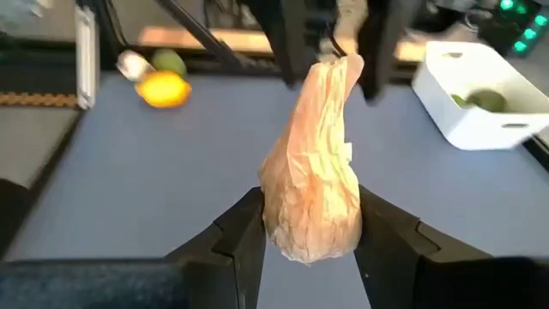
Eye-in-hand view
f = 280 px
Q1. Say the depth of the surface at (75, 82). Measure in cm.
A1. Roughly 47.7 centimeters from the viewpoint.

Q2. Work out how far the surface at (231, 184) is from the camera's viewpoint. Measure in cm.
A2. Approximately 36.8 centimeters.

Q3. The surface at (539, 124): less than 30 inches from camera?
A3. Yes

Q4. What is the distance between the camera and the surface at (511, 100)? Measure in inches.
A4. 19.0 inches or so.

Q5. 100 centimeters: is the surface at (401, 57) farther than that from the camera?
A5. No

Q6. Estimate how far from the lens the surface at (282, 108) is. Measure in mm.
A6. Approximately 489 millimeters.

